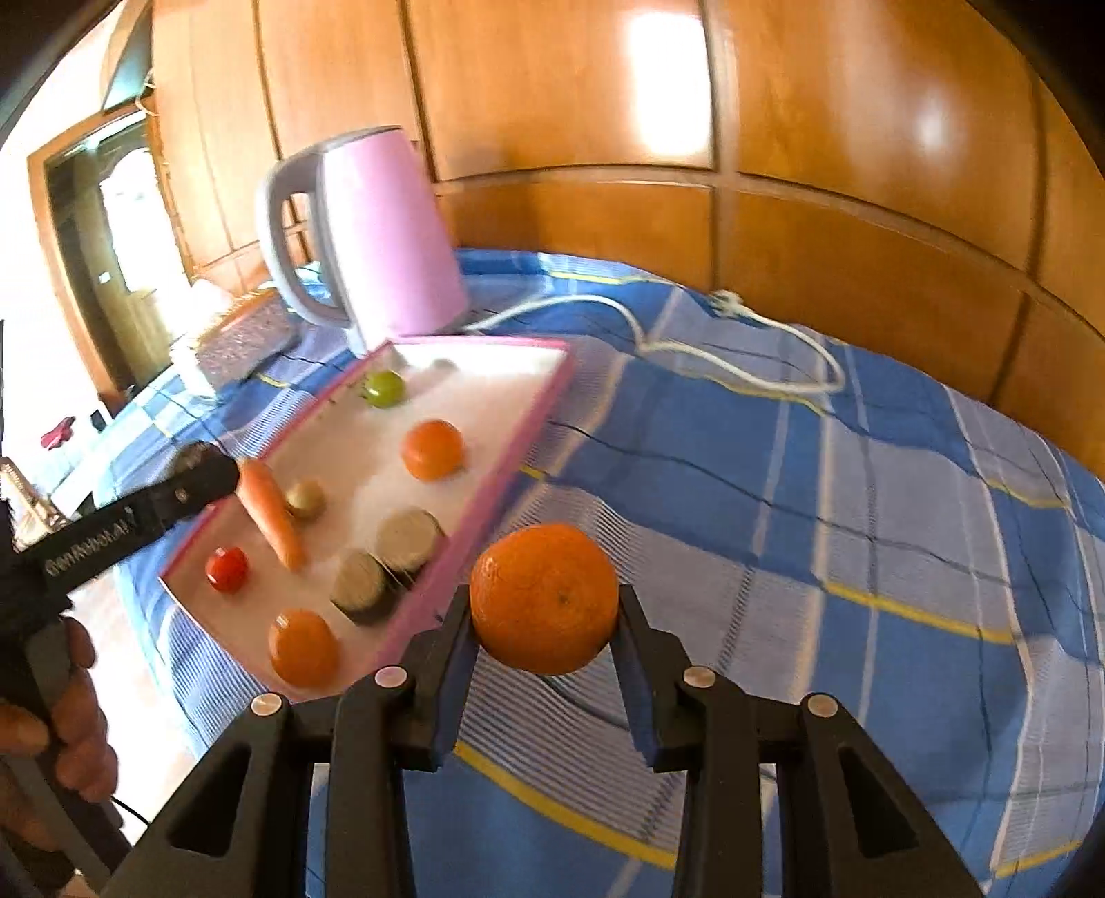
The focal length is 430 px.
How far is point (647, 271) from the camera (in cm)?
43.2
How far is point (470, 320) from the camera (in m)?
0.426
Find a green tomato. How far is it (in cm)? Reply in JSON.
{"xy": [385, 387], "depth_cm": 31.1}
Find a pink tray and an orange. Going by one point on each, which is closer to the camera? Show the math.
Pink tray: pixel (496, 387), depth ≈ 32.4 cm
Orange: pixel (543, 590), depth ≈ 9.5 cm
Depths: 9.5 < 32.4
Closer: orange
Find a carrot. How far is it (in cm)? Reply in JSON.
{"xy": [259, 490], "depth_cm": 22.5}
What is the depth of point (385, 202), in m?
0.299
